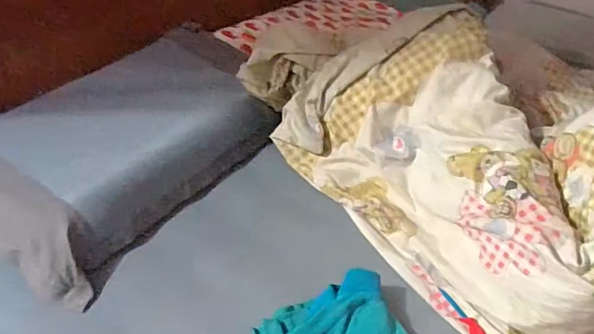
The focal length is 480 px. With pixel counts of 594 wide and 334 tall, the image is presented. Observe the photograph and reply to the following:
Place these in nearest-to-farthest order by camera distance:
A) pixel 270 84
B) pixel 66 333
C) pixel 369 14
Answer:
pixel 66 333 → pixel 270 84 → pixel 369 14

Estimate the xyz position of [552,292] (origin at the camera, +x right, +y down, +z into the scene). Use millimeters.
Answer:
(359, 176, 643)

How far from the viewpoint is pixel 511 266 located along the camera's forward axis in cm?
69.0

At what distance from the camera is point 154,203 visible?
875 mm

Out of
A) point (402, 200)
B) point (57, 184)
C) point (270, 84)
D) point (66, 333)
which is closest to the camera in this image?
point (66, 333)

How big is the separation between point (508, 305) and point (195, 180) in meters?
0.60

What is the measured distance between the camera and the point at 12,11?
1087 millimetres

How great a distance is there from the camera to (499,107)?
830 mm

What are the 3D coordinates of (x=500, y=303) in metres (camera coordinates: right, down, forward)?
(0.313, 0.208, 0.709)

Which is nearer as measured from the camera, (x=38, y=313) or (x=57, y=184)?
(x=38, y=313)

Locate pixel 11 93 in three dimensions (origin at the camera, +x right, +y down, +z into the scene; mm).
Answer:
(-609, -159, 1105)

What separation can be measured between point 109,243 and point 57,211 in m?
0.09

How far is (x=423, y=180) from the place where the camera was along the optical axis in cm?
87.2

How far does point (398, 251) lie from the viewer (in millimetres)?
839

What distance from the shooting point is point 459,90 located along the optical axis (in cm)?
86.7

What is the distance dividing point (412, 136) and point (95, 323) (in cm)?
61.0

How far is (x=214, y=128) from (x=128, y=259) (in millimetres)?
324

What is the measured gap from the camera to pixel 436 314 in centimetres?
74.8

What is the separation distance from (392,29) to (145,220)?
58.1 cm

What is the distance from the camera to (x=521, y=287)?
680mm

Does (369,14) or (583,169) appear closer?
(583,169)

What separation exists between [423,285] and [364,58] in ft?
1.43

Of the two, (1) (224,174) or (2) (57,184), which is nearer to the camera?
(2) (57,184)
